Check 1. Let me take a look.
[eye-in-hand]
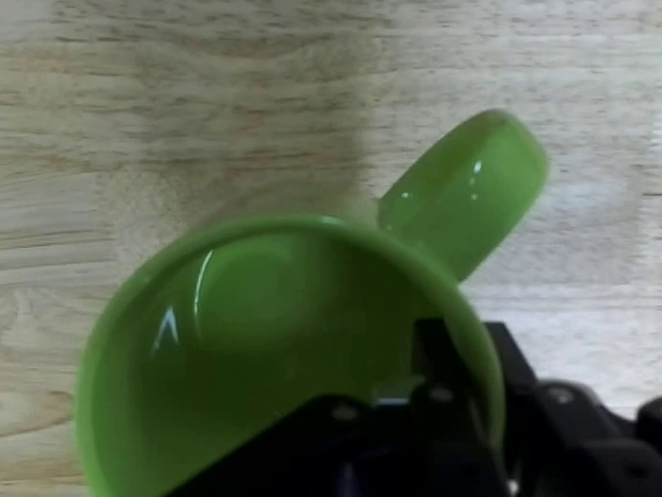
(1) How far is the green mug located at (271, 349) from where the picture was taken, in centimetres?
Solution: 22.0
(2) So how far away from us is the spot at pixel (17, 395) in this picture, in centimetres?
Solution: 32.3
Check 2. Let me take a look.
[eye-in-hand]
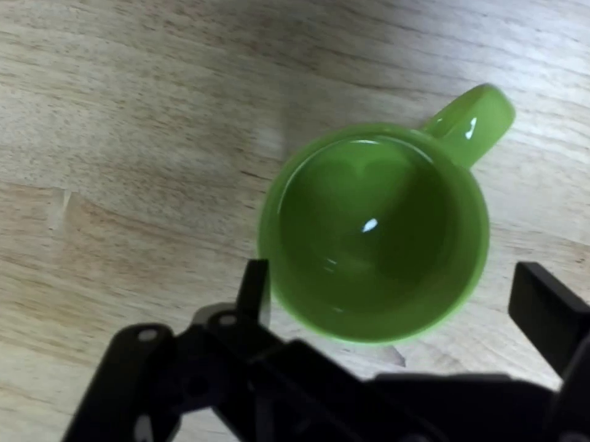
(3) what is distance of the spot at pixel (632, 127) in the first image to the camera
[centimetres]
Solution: 28.1
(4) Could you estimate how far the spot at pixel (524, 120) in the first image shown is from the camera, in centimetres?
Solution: 28.2
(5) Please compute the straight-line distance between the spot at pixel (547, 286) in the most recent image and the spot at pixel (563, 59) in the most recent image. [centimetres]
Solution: 16.0
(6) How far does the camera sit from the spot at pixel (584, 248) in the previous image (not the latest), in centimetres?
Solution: 29.5
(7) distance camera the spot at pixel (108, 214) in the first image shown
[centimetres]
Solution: 29.7
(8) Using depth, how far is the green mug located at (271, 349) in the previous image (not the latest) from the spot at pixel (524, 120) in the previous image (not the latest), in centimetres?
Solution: 14.3
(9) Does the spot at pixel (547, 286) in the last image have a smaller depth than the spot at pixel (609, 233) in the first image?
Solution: yes
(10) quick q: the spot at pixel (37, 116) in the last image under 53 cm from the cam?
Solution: yes
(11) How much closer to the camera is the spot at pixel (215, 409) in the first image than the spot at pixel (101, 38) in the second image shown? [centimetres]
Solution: 4.8
